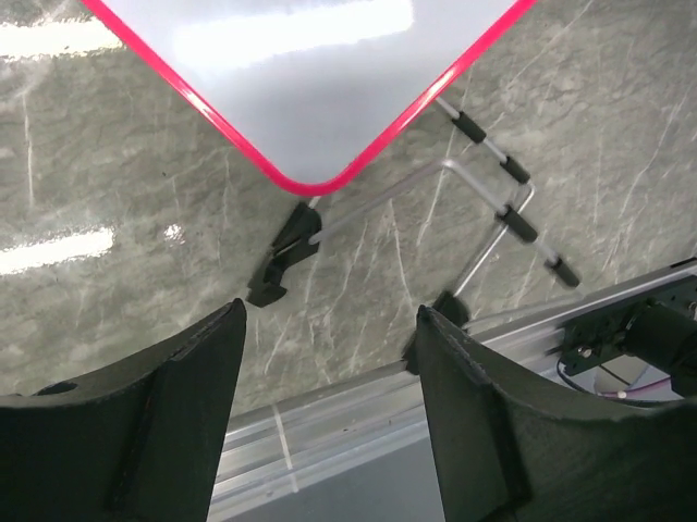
(1) How far is pixel x=352, y=479 away from pixel x=664, y=140, in cm?
Solution: 43.5
(2) Is the camera closer to pixel x=352, y=479 than to pixel x=84, y=44? Reply YES or NO.
Solution: NO
(3) how far away is pixel x=37, y=284 from pixel x=621, y=261
Measure in cm.
Solution: 50.3
(4) how about pixel x=37, y=284, is it farther than 10 centimeters from the camera
Reply YES or NO.
Solution: YES
